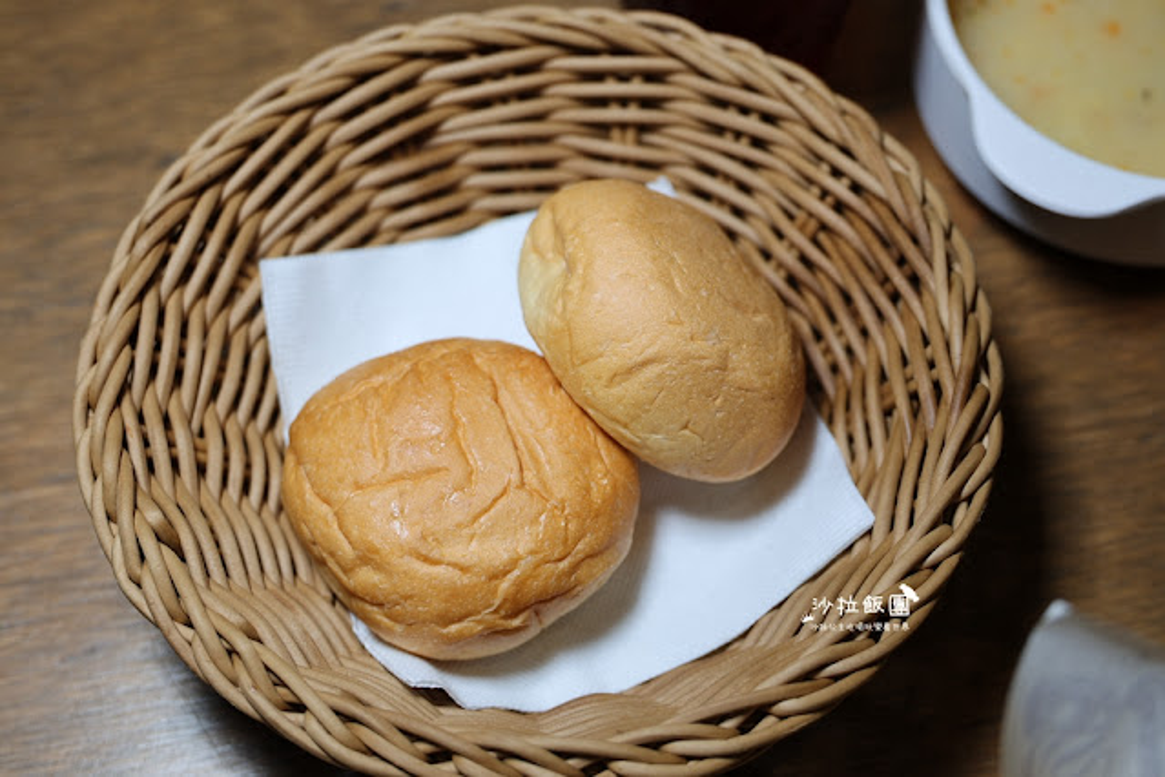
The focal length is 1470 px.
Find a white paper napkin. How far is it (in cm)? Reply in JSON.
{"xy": [677, 520], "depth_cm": 38.5}
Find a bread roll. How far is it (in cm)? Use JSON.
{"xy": [458, 497], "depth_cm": 33.9}
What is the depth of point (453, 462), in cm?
34.2
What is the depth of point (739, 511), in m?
0.384
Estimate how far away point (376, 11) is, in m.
0.449
